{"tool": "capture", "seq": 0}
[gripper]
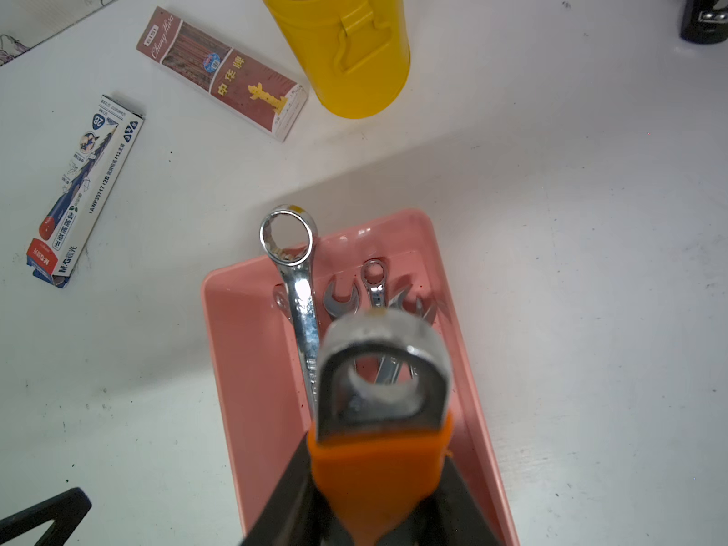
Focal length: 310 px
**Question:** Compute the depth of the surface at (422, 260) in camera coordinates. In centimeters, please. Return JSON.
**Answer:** {"result_cm": 25.2}

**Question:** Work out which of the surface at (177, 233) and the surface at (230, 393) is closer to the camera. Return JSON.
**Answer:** {"result": "surface at (230, 393)"}

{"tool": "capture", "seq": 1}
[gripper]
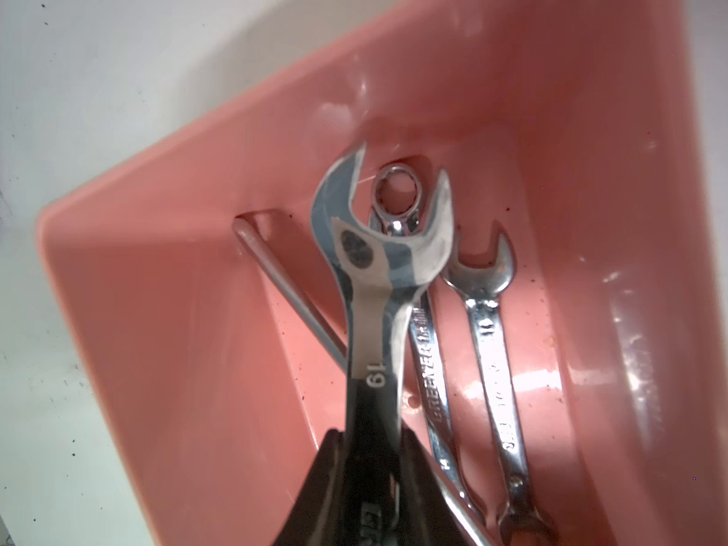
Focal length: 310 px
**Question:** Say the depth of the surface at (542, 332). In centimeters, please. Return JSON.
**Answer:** {"result_cm": 13.1}

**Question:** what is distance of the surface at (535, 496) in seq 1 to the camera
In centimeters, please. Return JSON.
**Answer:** {"result_cm": 14.7}

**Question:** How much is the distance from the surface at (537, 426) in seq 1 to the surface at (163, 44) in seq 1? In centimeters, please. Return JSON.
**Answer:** {"result_cm": 26.1}

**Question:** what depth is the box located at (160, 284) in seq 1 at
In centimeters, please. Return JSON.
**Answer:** {"result_cm": 12.4}

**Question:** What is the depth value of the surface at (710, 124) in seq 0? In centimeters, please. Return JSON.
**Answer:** {"result_cm": 22.8}

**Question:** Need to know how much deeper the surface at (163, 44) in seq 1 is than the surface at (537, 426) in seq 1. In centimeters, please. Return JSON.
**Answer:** {"result_cm": 2.3}

